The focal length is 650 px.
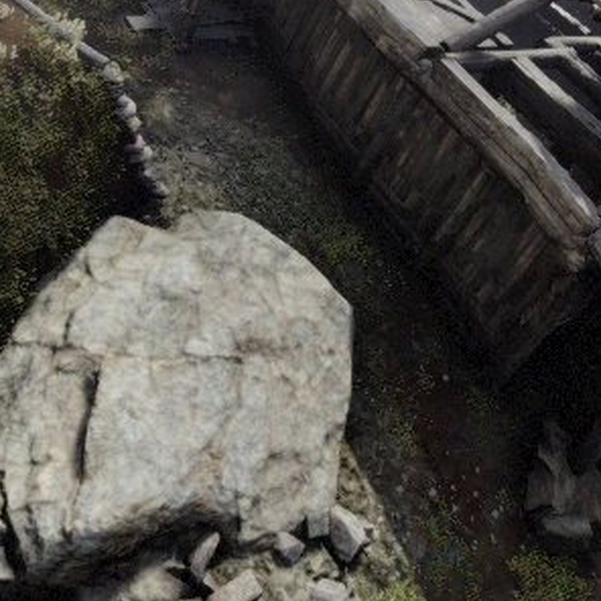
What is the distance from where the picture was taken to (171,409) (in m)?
9.00

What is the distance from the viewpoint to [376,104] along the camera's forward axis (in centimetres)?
1309

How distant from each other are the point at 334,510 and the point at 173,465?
8.59ft

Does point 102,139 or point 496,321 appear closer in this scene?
point 102,139

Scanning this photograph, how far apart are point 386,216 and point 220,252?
14.9 ft

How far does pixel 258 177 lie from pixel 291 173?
0.80 meters

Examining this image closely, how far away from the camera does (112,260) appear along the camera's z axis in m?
10.4

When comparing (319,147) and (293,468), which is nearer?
(293,468)

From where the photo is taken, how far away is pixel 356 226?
43.4 feet

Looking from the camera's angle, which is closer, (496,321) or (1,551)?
(1,551)

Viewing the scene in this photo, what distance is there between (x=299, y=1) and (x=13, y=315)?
9.31 metres

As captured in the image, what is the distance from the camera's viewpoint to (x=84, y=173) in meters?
9.76

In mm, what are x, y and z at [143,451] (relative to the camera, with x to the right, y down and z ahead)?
(-1885, 1757, 8622)

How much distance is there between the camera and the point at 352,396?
11.4m

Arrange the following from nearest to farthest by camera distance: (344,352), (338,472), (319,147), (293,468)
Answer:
1. (293,468)
2. (338,472)
3. (344,352)
4. (319,147)

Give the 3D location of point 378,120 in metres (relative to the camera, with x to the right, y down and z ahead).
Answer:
(1.66, -3.81, 13.14)

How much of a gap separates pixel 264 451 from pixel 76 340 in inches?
118

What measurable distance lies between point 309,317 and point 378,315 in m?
2.32

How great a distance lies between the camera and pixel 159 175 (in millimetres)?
12452

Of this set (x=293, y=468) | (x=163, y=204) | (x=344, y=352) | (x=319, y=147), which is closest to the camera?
(x=293, y=468)

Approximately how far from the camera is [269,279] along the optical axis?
34.3ft

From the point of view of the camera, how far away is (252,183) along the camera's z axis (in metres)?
13.1

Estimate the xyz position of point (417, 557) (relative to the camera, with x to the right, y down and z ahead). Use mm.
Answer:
(1785, 3692, 10382)
